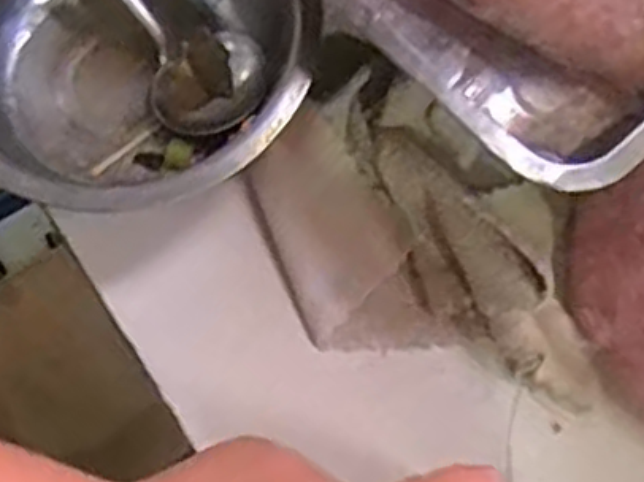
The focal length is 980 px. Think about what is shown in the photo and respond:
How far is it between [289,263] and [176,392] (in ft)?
0.319

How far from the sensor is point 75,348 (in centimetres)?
144.7

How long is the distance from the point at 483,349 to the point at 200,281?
0.536 feet

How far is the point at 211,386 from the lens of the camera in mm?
554

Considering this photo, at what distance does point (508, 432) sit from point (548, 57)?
20.5cm

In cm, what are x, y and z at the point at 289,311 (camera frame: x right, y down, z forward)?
(-1.9, 4.0, 56.5)

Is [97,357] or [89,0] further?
[97,357]

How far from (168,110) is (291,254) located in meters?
0.118

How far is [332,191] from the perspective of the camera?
1.896 ft

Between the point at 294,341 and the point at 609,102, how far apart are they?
20.8 centimetres

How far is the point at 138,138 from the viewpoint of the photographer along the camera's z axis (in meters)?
0.590

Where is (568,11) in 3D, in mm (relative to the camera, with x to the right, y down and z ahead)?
(116, -110, 491)

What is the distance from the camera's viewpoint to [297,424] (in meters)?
0.557

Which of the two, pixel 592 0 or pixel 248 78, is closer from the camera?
pixel 592 0

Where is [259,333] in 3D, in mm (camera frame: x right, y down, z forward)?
(-36, 53, 561)

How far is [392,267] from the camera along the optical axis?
57.5 cm

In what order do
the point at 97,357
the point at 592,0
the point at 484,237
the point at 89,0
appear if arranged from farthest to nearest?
the point at 97,357 → the point at 89,0 → the point at 484,237 → the point at 592,0

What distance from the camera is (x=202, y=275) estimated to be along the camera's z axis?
0.564 meters

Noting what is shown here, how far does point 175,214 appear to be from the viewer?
1.858ft

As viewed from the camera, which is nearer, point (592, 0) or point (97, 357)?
point (592, 0)

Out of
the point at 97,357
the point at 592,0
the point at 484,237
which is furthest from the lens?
the point at 97,357

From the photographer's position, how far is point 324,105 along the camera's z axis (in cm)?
58.3

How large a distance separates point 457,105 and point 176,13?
209mm
